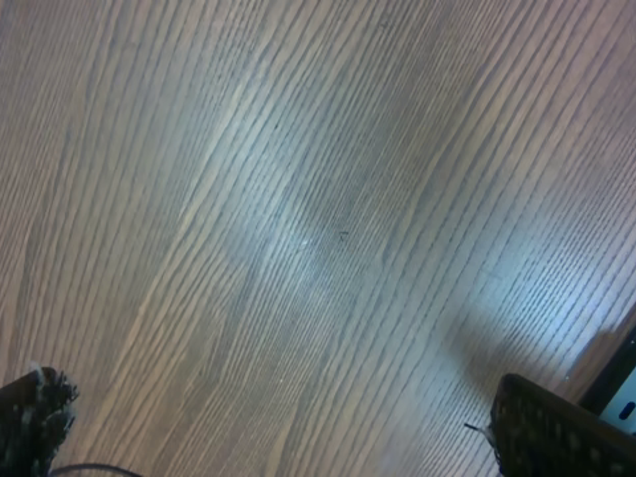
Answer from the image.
From the viewpoint of this photo, point (329, 194) is 14 inches away.
Along the camera's viewing axis, point (323, 232) is 14 inches out.
The estimated depth of point (626, 365) from the camera is 14 inches.
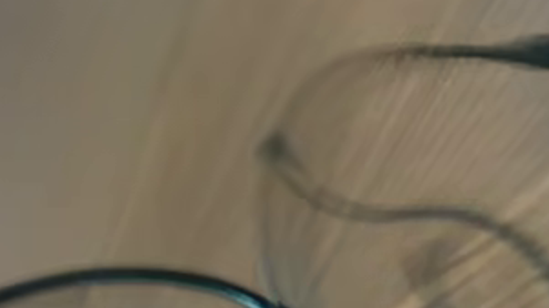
From the viewpoint of this photo, point (230, 232) is 23 inches away.
Along the camera's viewing axis, point (506, 265) is 12 inches out.
The estimated depth of point (263, 166) from the camera is 20 inches.
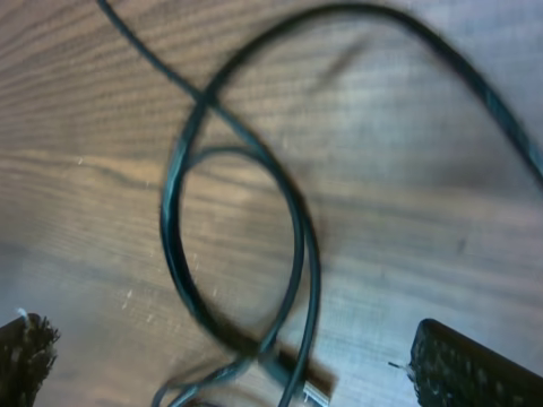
From the viewpoint of this photo, point (2, 136) is 10 inches away.
Along the camera's viewing axis, point (527, 355) is 6 inches out.
The estimated depth of point (525, 175) from the camera is 5 inches.
